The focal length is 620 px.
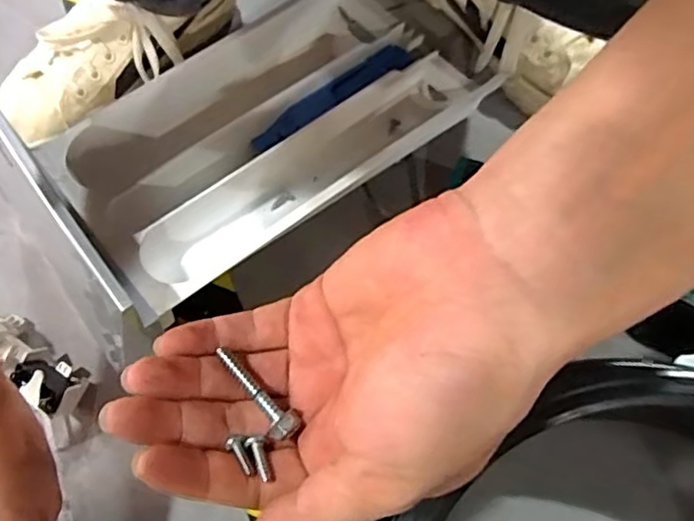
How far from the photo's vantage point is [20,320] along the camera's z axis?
1.385 ft

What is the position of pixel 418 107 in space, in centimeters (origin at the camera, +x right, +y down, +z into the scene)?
(5.0, -11.3, 49.9)

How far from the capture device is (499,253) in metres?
0.169

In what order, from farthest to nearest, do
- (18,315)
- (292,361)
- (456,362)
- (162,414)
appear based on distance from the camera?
(18,315)
(292,361)
(162,414)
(456,362)

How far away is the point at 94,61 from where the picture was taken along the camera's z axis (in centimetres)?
47.4

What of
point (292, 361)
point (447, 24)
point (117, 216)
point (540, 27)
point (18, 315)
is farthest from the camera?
point (447, 24)

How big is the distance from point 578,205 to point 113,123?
35.7 cm

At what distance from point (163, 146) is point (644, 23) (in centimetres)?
36.3

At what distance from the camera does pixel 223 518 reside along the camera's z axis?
0.377m

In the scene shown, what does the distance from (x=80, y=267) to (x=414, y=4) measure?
0.383 meters

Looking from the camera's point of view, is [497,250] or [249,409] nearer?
[497,250]

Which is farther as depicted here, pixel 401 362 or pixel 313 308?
pixel 313 308

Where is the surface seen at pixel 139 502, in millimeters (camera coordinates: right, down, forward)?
(-136, 160, 375)

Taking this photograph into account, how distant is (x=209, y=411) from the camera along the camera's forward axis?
0.204 meters

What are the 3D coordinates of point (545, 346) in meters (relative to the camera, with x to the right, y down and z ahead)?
(0.048, 0.022, 0.161)

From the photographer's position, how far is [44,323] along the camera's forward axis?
0.427 m

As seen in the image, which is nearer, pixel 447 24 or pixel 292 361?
pixel 292 361

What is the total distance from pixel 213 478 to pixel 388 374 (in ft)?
0.253

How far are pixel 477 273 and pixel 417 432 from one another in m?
0.044

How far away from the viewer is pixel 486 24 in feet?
1.733

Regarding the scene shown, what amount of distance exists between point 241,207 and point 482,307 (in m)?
0.292

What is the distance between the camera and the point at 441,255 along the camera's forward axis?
176mm

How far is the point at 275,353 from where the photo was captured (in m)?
0.223
